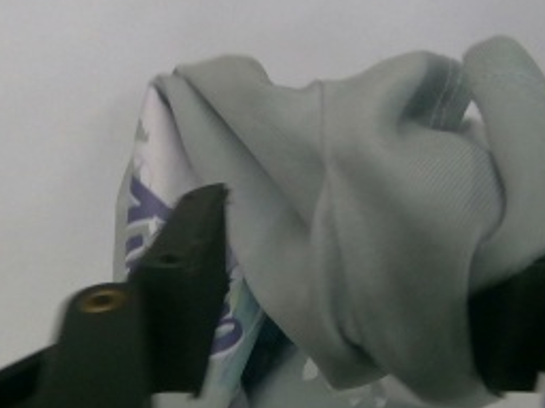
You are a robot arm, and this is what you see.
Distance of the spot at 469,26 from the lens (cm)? 27.2 cm
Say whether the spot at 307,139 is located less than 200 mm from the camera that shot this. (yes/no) yes
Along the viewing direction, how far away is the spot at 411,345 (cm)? 8.7 cm
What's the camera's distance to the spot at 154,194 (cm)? 16.5 cm
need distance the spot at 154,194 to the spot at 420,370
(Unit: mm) 110 mm
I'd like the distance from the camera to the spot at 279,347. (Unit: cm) 21.3 cm
